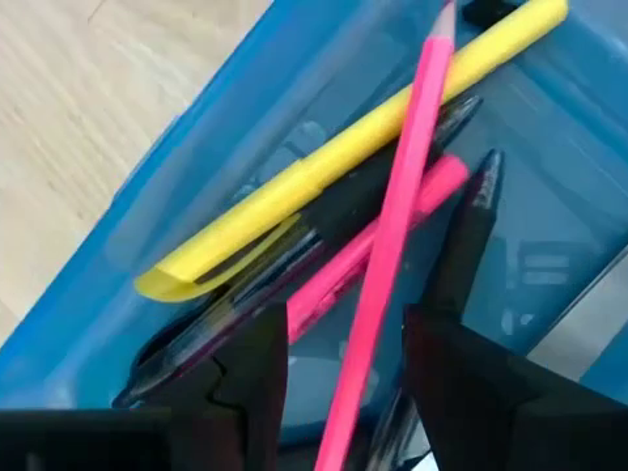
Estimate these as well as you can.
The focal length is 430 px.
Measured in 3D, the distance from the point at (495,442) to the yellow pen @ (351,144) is 0.073m.
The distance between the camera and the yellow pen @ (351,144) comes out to 0.109m.
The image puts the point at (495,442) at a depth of 0.065m.
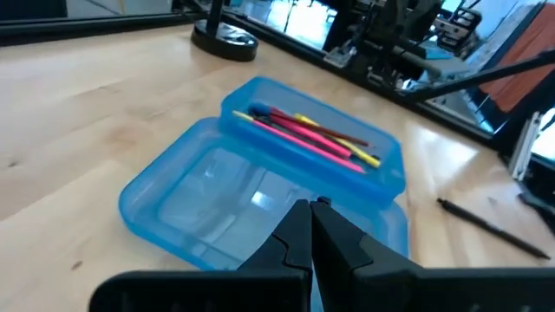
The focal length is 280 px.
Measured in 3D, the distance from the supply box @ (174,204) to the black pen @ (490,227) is 0.378m.
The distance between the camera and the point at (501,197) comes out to 0.448m.
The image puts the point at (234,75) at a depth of 0.467m.
